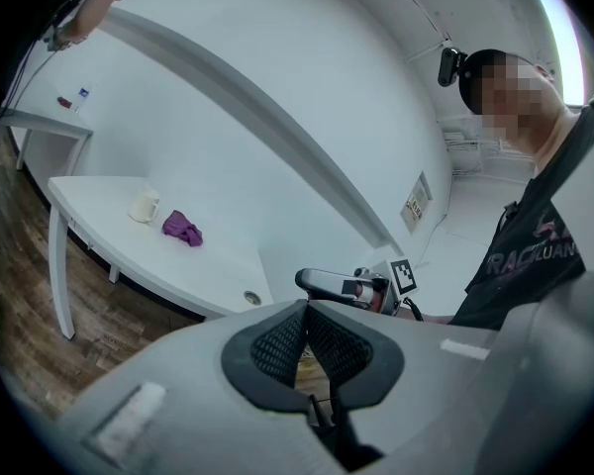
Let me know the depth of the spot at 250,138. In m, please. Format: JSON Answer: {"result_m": 0.722}
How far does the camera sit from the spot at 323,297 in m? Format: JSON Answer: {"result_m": 0.200}
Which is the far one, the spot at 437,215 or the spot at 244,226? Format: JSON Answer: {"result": "spot at 437,215"}
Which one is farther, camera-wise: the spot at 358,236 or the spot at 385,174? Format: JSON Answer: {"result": "spot at 358,236"}
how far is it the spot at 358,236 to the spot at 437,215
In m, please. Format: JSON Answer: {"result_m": 1.287}
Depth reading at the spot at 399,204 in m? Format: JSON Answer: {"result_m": 1.088}
